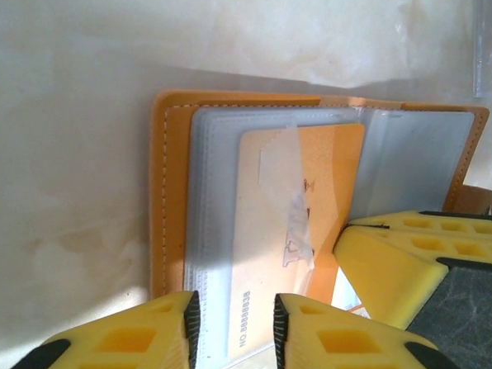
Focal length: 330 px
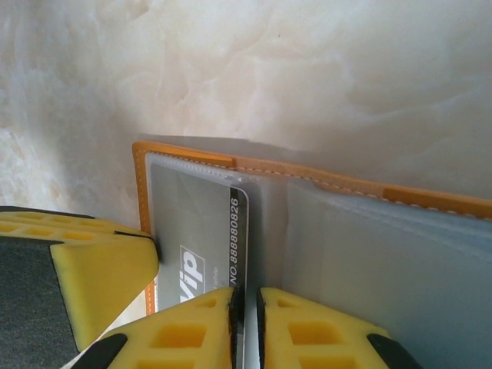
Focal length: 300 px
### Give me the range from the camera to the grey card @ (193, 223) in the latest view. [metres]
0.104 meters

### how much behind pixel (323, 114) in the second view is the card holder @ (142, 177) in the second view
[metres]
0.054 meters

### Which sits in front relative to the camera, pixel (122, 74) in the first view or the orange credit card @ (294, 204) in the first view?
Pixel (122, 74) in the first view

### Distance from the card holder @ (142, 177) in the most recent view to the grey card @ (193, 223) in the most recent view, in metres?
0.040 meters

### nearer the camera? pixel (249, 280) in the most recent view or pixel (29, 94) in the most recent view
Pixel (249, 280) in the most recent view

